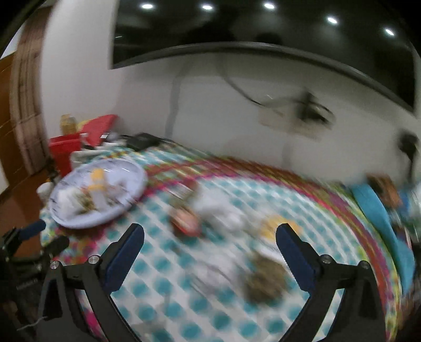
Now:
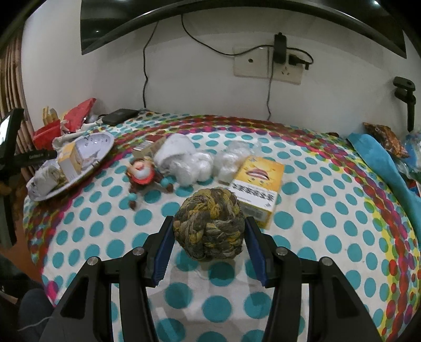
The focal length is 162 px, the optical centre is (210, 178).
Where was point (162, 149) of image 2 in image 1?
[202, 200]
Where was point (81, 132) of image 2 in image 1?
[102, 151]
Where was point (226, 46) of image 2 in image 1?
[255, 94]
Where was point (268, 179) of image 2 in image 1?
hidden
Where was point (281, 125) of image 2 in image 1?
[295, 174]
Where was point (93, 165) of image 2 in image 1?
[127, 200]
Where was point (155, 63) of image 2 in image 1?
[185, 96]
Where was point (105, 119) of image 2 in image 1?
[129, 142]
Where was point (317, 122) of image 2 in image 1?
[327, 173]
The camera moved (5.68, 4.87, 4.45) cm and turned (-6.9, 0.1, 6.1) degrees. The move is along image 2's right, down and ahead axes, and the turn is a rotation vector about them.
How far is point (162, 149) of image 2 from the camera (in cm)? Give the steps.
Match in image 1: (202, 200)
Lens distortion: small
With the camera's turn undone = (202, 200) rotated by (6.9, -0.1, -6.1) degrees = (203, 181)
Shift in x = 203 - 162 = 41 px
Pixels from centre = 203 - 210 = -7 px
Depth = (focal length × move right - pixels from centre × move ahead) / shift = (162 × 5.68 - (-7) × 4.45) / 41 = (920.16 - (-31.15)) / 41 = 951.31 / 41 = 23.2 cm
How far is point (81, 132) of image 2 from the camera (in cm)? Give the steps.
Match in image 1: (102, 151)
Lens distortion: too large to triangulate
Depth by eye ≈ 41.0 cm
